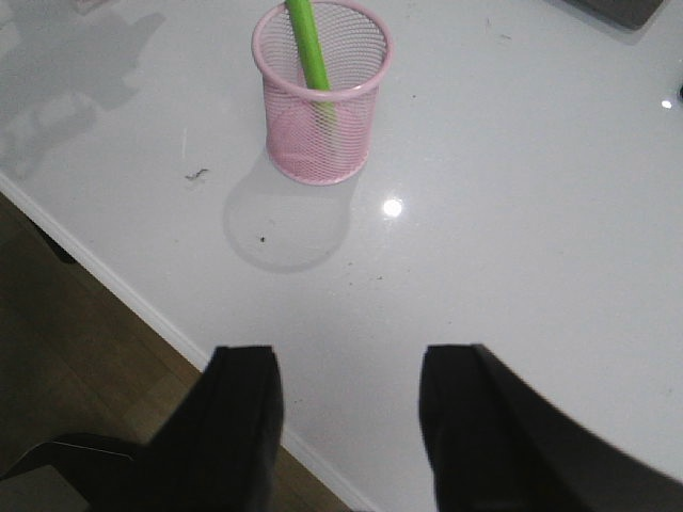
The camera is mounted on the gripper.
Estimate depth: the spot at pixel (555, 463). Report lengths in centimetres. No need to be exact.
Approx. 7 centimetres

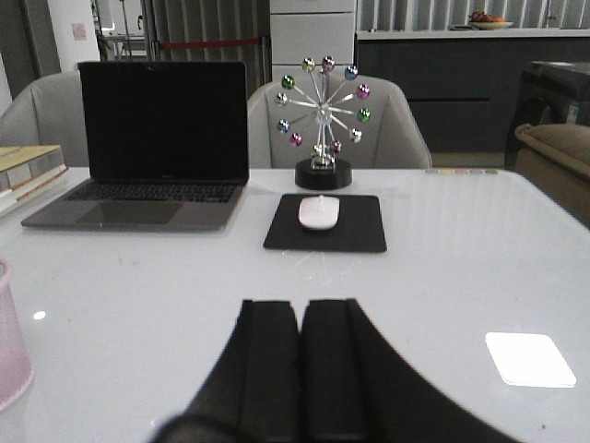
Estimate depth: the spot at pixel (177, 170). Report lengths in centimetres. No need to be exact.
Approx. 83 centimetres

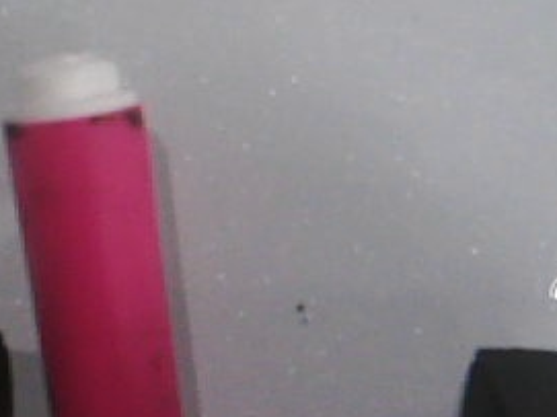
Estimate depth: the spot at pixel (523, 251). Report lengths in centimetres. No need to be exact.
Approx. 13 centimetres

